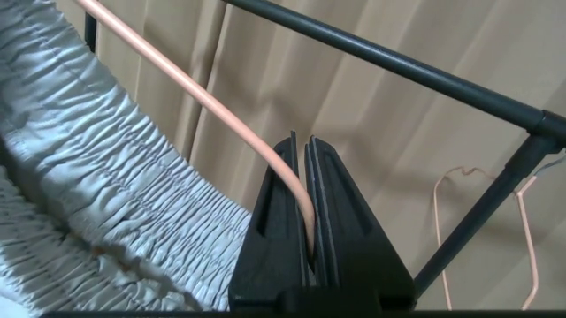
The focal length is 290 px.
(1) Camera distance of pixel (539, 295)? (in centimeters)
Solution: approx. 57.6 cm
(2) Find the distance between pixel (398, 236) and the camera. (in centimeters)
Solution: approx. 62.4 cm
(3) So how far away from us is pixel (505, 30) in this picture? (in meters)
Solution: approx. 0.419 m
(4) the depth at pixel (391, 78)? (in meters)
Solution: approx. 0.504 m
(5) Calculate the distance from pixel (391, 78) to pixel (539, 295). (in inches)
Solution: approx. 21.3 in
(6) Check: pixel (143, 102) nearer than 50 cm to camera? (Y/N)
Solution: N
